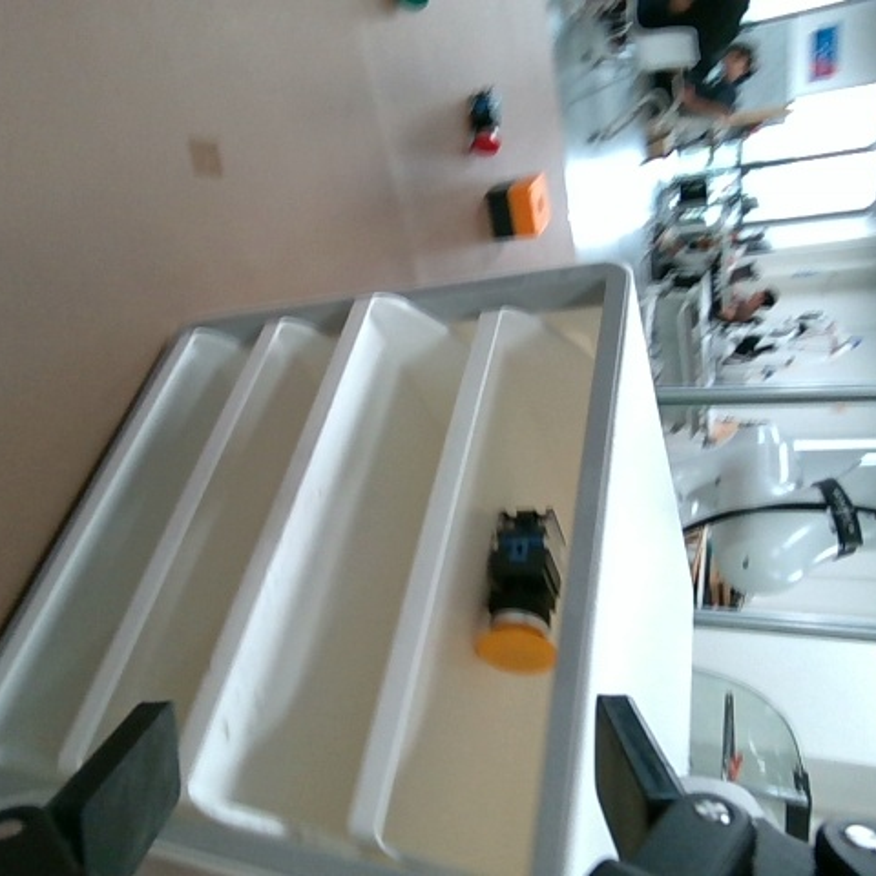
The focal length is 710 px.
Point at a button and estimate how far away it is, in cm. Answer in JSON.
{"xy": [519, 590], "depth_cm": 31.9}
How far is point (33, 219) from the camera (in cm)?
36.6
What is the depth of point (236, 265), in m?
0.510
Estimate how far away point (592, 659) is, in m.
0.237
